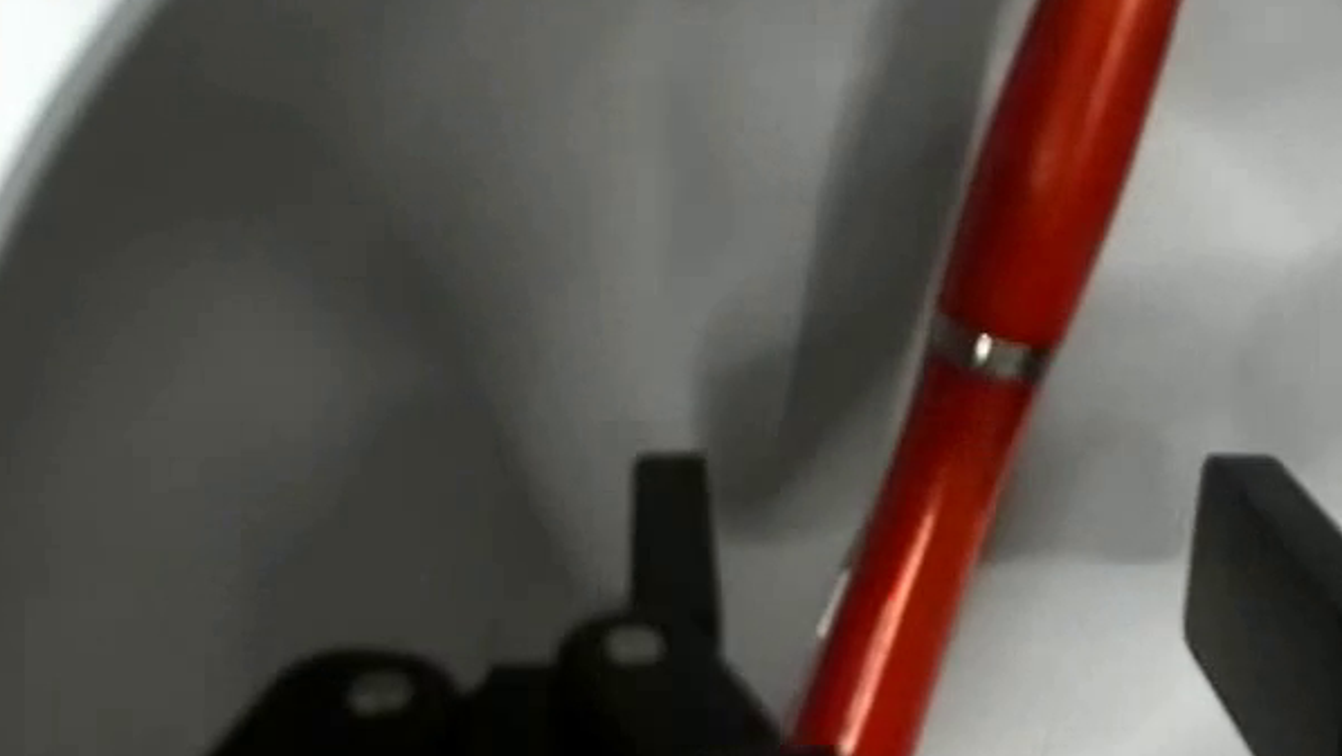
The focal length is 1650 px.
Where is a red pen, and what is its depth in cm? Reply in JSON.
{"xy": [1053, 142], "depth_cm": 14.4}
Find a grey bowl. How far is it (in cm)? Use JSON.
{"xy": [255, 300], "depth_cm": 12.8}
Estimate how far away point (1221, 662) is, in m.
0.159
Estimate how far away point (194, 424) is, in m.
0.128
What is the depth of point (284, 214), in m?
0.124
